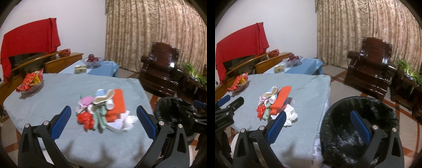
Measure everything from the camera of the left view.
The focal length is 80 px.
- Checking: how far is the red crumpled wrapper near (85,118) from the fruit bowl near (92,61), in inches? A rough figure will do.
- 29 in.
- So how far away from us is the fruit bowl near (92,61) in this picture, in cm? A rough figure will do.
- 88 cm.
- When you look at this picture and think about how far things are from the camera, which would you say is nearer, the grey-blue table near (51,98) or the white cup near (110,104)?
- The white cup.
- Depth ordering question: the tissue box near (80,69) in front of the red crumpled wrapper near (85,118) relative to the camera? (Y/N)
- N.
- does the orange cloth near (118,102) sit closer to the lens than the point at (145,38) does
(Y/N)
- Y.
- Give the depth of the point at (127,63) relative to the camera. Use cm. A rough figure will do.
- 228 cm.
